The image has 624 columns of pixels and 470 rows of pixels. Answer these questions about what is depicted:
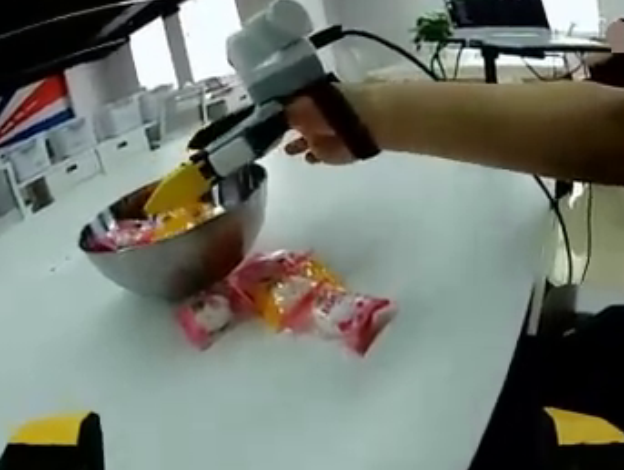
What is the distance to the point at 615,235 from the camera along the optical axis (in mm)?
1461

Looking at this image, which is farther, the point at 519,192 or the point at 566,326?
the point at 519,192

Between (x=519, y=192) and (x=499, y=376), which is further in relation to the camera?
(x=519, y=192)

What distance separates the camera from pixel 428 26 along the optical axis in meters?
2.442

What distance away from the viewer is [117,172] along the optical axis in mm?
1071

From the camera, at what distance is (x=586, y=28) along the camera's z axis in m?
2.845

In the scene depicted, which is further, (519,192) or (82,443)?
(519,192)

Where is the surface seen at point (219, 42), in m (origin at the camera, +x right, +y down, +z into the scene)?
(-1.384, -2.835, 5.062)

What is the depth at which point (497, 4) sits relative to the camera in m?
0.762

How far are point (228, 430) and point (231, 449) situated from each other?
14 mm

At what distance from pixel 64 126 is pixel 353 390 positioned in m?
2.531

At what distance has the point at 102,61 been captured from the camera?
223.51 inches

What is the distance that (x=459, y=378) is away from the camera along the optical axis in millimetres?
213

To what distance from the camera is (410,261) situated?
337mm

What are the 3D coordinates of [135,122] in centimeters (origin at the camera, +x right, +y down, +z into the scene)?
(-125.6, -79.2, 244.2)

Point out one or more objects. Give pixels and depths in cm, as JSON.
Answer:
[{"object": "bowl", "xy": [170, 250], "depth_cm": 27.9}, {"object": "table", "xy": [270, 465], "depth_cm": 18.6}]

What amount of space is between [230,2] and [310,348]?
570.5 cm

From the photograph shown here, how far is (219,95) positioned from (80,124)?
4.033 ft
